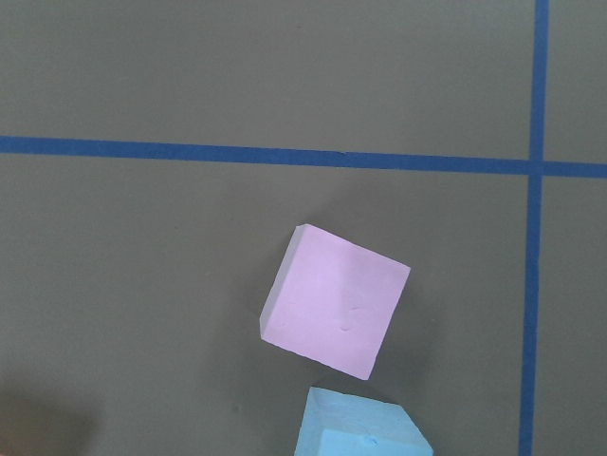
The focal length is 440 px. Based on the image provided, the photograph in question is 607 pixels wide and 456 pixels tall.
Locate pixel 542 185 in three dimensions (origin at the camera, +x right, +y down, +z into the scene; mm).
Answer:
(163, -30, 298)

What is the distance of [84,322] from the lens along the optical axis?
0.268m

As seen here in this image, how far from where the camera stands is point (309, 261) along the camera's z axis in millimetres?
224

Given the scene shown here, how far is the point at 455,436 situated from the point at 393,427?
7.4 centimetres

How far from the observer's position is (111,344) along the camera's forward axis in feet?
0.884

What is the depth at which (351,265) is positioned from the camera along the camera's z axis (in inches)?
8.90

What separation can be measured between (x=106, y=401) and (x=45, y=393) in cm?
3.6

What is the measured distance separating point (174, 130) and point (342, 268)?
0.450 ft

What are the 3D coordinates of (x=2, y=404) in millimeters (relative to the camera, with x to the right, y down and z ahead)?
(-181, 105, 263)

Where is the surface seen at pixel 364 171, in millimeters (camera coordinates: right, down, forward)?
(40, -38, 286)

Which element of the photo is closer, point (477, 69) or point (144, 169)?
point (144, 169)

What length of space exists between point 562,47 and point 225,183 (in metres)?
0.247

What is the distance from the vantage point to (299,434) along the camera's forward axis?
27.6 centimetres

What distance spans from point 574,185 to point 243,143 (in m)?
0.226

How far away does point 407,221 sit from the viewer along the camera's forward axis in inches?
11.38

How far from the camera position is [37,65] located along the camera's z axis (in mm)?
264

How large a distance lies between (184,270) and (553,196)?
0.250m

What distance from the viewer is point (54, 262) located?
10.47 inches

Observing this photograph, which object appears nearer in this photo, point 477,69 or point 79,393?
point 79,393

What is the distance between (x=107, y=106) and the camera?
26.9 cm
